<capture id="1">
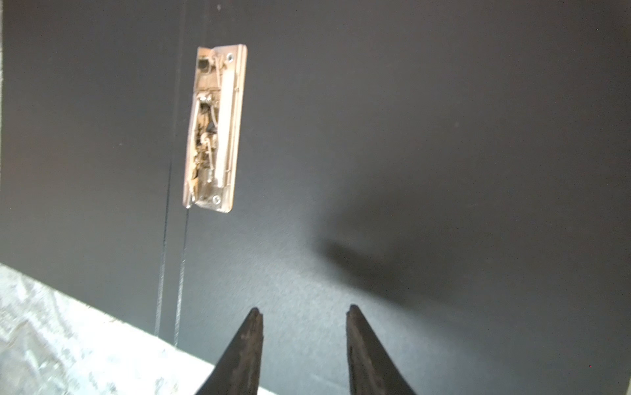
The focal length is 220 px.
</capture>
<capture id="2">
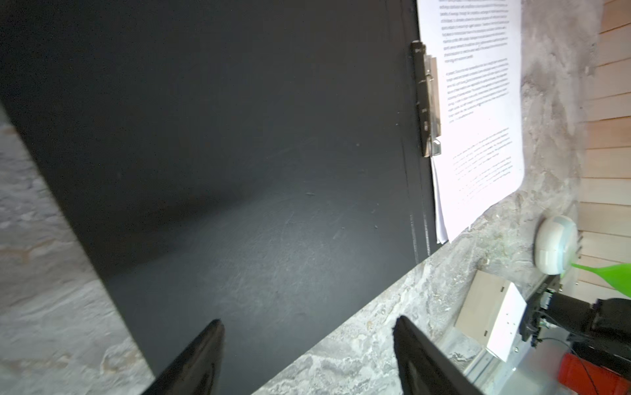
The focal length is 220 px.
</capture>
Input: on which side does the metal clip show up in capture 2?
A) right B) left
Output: A)
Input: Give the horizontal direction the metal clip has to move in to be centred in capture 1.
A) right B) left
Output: A)
